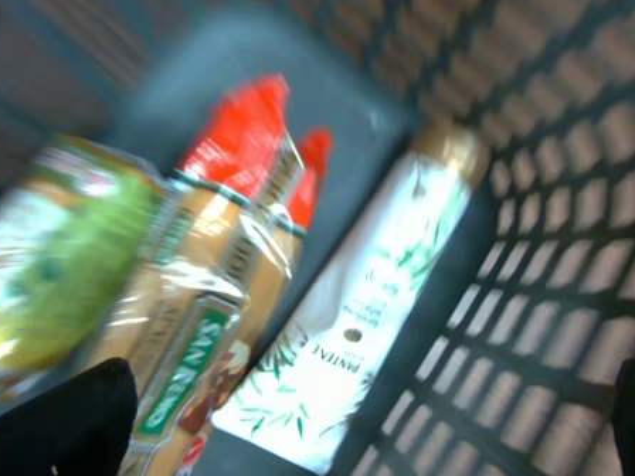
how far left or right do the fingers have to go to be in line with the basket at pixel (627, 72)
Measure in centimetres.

Around 10.4cm right.

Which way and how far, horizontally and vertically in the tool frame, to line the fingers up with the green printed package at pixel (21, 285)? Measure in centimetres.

Move 15.4cm left and 4.3cm down.

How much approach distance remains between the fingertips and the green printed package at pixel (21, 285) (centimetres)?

10.0cm.

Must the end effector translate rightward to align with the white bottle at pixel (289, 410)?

no

